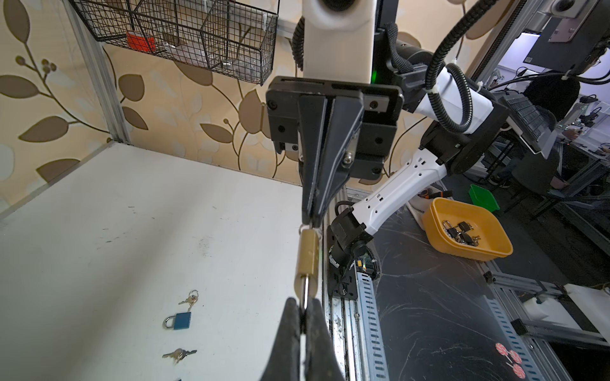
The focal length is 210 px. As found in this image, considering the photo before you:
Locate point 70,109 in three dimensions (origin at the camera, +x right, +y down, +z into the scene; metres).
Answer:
(-0.634, -0.207, 0.575)

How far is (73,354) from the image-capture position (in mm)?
333

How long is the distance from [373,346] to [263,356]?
221mm

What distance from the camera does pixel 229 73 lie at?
478 mm

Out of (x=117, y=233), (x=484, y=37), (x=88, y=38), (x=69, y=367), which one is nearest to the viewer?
(x=69, y=367)

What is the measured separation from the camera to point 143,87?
0.656m

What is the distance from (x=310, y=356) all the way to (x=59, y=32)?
33.63 inches

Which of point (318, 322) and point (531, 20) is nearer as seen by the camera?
point (318, 322)

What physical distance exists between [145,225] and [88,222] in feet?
0.382

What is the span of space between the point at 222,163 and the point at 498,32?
862 mm

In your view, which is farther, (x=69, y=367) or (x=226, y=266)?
(x=226, y=266)

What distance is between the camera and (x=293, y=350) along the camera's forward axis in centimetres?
6.6

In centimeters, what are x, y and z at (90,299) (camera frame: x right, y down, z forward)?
(-38.9, 18.6, 38.5)

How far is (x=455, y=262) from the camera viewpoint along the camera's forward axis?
0.651 meters

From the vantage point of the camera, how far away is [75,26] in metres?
0.541

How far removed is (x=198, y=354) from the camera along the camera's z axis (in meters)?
0.367

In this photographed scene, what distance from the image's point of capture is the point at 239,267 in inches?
19.35
